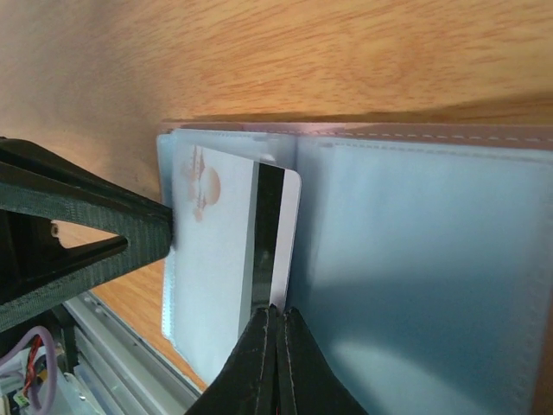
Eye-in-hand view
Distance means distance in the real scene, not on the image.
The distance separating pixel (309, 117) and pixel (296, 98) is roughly 0.7 cm.
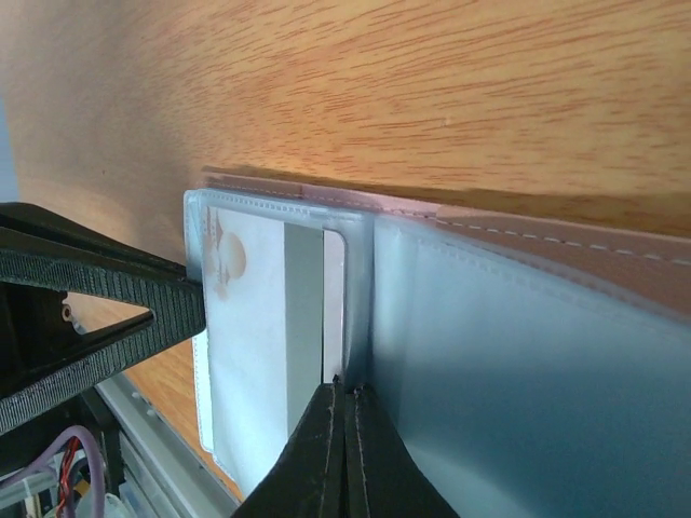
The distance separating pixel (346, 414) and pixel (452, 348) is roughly 2.4 cm.
